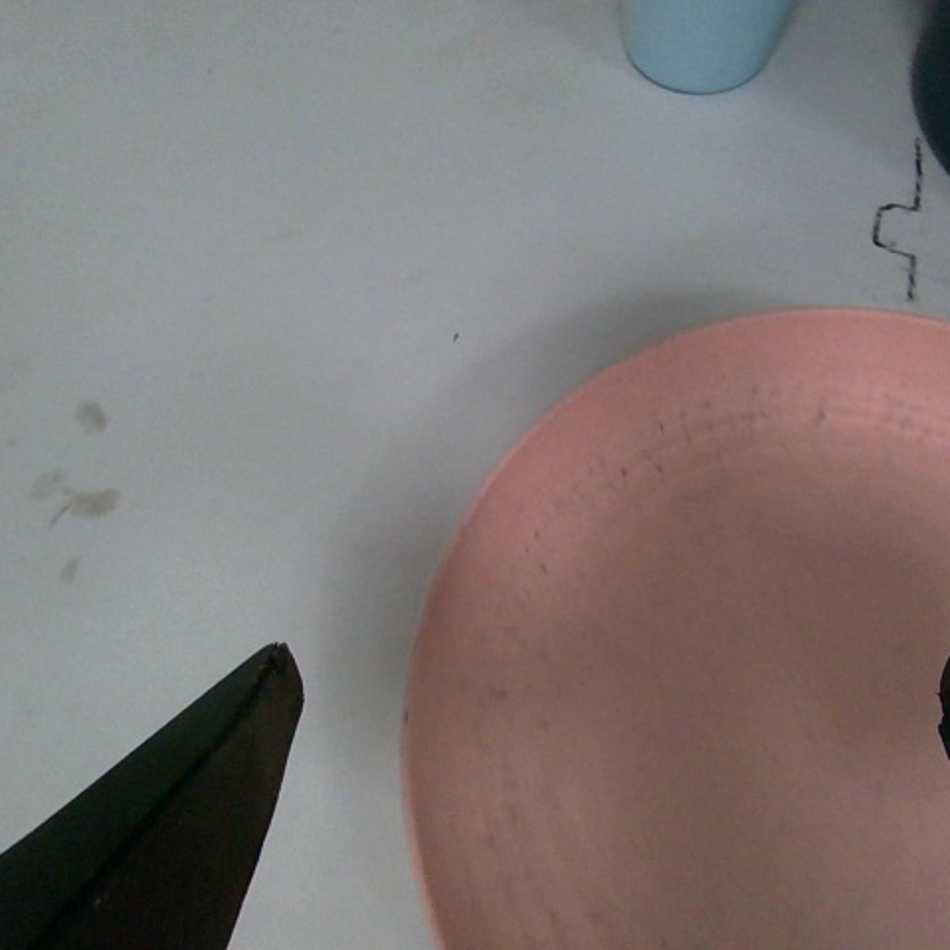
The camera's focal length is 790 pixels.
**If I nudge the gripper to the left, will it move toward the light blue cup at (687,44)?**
No.

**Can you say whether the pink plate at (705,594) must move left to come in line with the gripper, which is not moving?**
Yes.

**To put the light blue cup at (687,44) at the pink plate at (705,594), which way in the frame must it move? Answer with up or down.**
Down.

